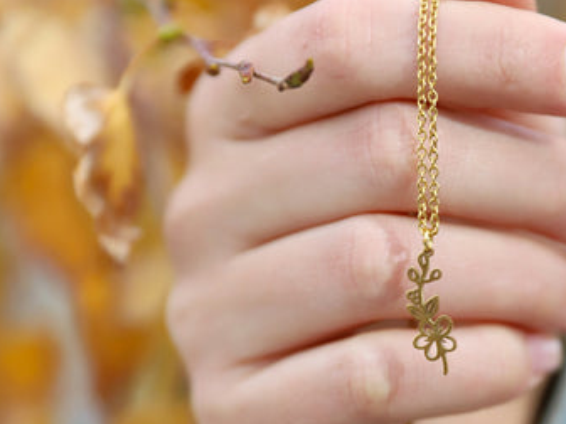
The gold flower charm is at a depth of twelve inches.
